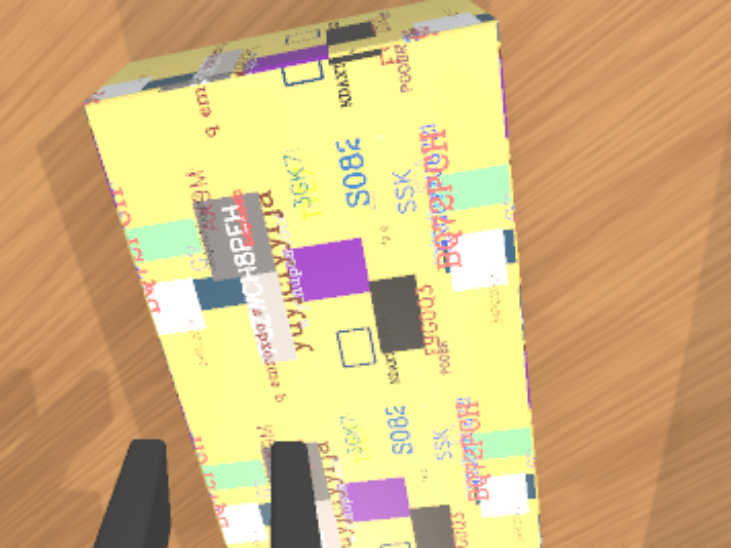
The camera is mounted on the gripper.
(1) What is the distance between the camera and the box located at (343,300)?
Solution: 19cm
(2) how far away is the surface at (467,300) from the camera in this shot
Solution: 19cm
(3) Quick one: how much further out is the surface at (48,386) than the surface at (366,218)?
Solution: 8cm
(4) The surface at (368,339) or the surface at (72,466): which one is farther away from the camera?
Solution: the surface at (72,466)
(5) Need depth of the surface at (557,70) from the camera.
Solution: 21cm
